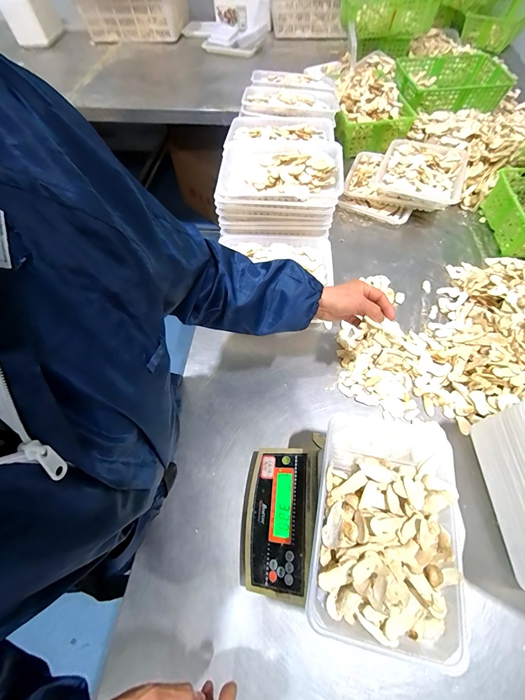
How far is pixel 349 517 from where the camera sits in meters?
0.351

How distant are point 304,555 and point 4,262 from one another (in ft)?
1.446

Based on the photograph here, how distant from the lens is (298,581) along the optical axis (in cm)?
38.3

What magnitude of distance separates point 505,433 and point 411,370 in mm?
183

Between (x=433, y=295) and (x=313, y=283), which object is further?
(x=433, y=295)

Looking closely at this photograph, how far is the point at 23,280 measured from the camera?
0.540 ft

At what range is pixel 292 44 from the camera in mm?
1479

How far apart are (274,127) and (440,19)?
1.505 m

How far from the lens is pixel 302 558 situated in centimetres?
39.3

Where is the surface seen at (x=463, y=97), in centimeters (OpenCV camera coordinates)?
(68.4, -85.8, 101.1)

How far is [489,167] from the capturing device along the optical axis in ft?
2.628

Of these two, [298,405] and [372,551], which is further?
[298,405]

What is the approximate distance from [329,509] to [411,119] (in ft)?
3.608

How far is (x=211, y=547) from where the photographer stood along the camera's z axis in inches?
17.97

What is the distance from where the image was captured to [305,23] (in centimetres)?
142.5

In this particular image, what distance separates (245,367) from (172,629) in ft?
1.357

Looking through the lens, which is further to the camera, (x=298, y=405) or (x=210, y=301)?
(x=298, y=405)

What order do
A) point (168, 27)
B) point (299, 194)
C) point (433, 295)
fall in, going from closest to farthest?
1. point (299, 194)
2. point (433, 295)
3. point (168, 27)

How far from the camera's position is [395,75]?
102.6 cm

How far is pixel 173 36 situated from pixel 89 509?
2.067m

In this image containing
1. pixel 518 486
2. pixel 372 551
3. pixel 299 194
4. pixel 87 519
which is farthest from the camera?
pixel 299 194

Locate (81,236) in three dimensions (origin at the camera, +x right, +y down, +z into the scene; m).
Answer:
(-0.116, -0.073, 0.190)

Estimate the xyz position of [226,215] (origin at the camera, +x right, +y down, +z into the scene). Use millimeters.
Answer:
(-75, -276, 610)
